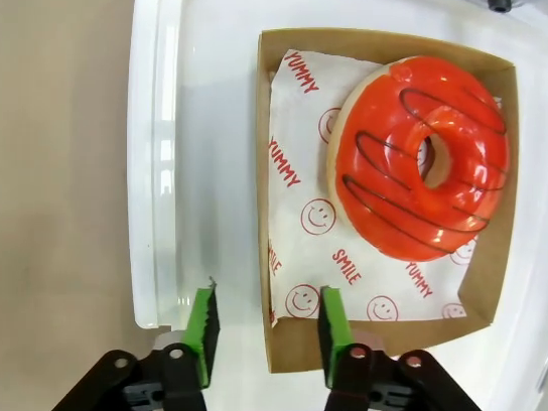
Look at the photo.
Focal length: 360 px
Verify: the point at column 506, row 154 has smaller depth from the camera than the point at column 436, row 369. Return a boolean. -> false
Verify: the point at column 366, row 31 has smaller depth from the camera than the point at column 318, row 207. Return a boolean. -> true
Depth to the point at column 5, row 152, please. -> Estimated at 14.4 centimetres.
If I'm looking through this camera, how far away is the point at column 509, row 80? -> Maybe 14.8 centimetres.
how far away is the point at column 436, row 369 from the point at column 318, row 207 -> About 9.3 centimetres.
